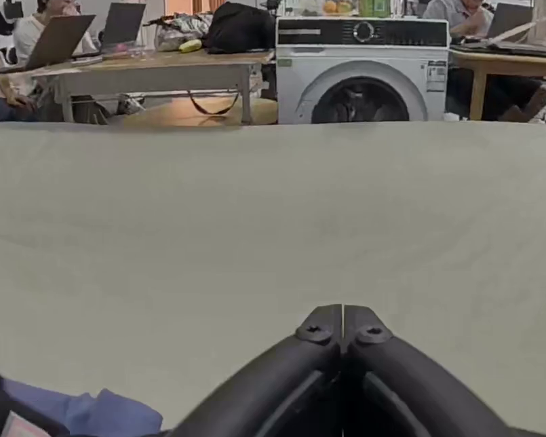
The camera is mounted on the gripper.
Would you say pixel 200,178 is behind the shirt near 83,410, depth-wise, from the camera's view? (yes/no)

yes

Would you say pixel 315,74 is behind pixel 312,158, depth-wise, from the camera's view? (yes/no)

yes

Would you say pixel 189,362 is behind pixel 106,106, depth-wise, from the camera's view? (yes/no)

no

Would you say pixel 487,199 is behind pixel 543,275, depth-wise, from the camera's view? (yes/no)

yes

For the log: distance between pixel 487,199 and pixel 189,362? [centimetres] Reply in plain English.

About 47.0 centimetres.

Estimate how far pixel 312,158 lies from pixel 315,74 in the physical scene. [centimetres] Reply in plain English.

Straight line: 58.3 centimetres.

